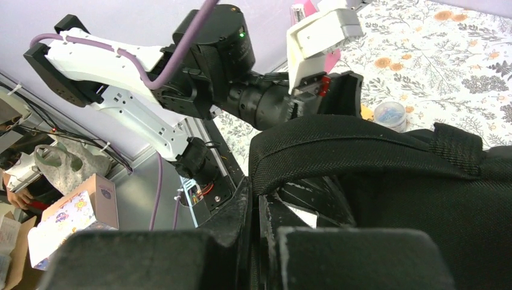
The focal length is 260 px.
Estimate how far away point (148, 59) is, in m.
0.324
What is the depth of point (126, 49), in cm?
34.3
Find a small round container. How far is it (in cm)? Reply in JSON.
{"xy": [389, 115], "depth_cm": 52.4}
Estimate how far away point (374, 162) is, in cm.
11.3
